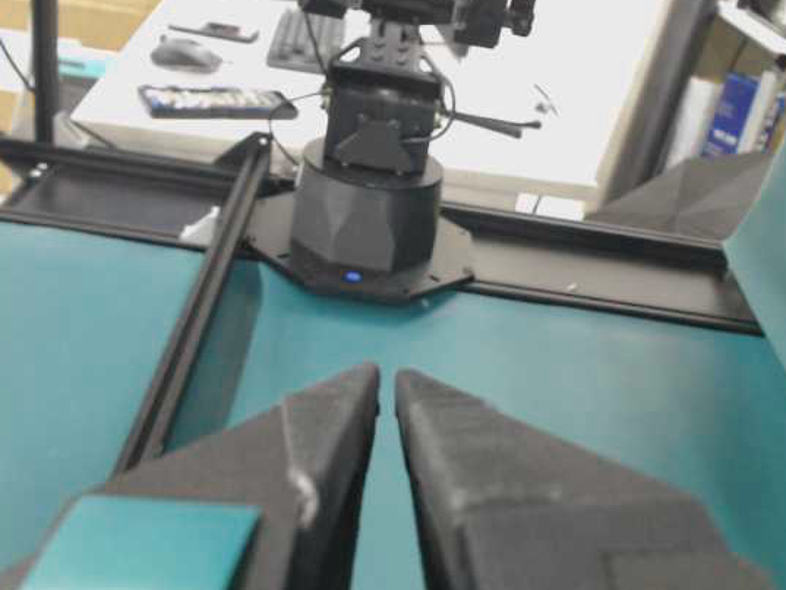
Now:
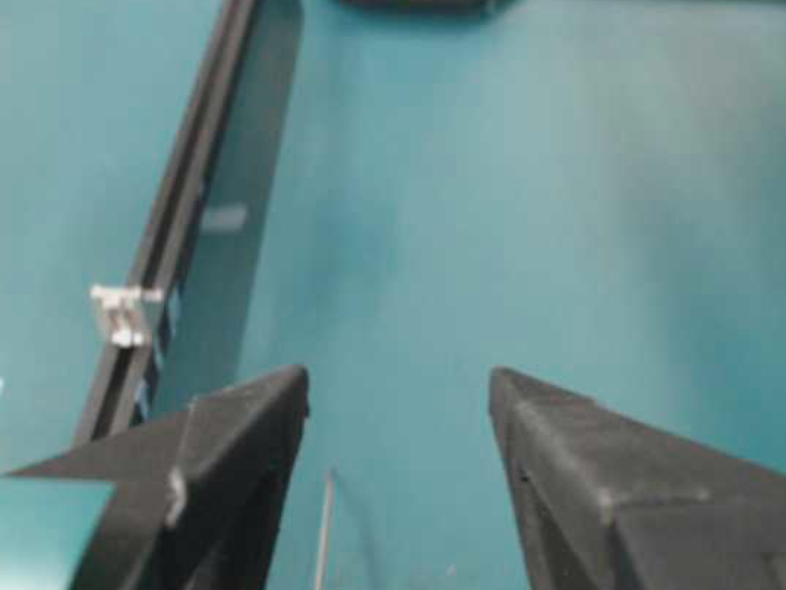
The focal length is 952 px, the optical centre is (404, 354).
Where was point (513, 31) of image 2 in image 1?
[440, 324]
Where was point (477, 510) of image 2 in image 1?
out of view
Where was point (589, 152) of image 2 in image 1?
hidden
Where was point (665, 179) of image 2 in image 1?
hidden
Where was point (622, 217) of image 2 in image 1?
hidden
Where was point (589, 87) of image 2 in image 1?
[501, 379]
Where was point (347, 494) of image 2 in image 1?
out of view
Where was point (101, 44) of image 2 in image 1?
[83, 301]
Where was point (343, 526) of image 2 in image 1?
out of view
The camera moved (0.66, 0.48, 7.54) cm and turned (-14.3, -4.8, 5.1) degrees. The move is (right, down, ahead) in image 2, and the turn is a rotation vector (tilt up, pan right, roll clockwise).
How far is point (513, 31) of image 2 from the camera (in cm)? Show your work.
In image 1: (440, 324)
Lens distortion: small
Corrected for the turn = (440, 324) rotated by (14.3, 4.8, -5.1) degrees = (510, 71)
Disparity in y = 71 - 31 = 40 px
Pixels from centre = 71 - 354 = -283 px
Depth = (focal length * move down - pixels from centre * move ahead) / disparity = (952 * 0.48 - (-283) * 7.54) / 40 = (456.96 - (-2133.82)) / 40 = 2590.78 / 40 = 64.8 cm
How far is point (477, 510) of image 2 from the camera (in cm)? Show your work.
In image 1: out of view, so can't triangulate
Estimated depth: about 37.3 cm
